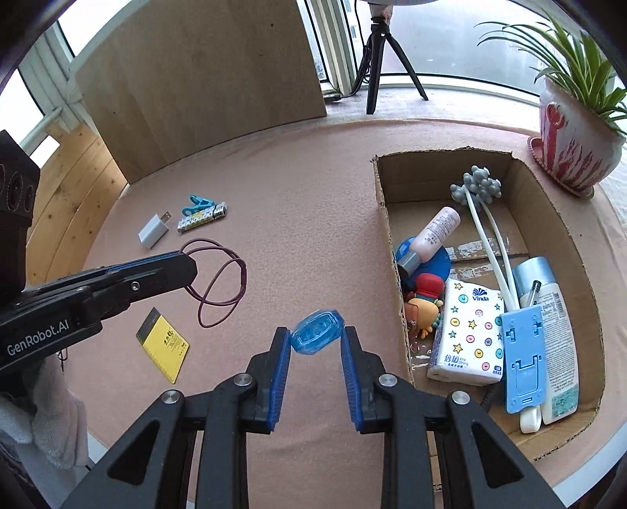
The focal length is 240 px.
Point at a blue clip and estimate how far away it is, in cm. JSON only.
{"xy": [200, 203], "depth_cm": 31.2}
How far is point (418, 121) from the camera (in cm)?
31.3
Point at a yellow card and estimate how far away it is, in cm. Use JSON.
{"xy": [163, 345], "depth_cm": 23.1}
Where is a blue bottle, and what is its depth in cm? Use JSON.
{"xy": [318, 332], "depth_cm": 10.7}
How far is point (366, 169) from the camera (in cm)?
28.1
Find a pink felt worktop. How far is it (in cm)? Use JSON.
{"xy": [314, 204], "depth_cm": 27.2}
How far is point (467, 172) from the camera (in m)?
0.20
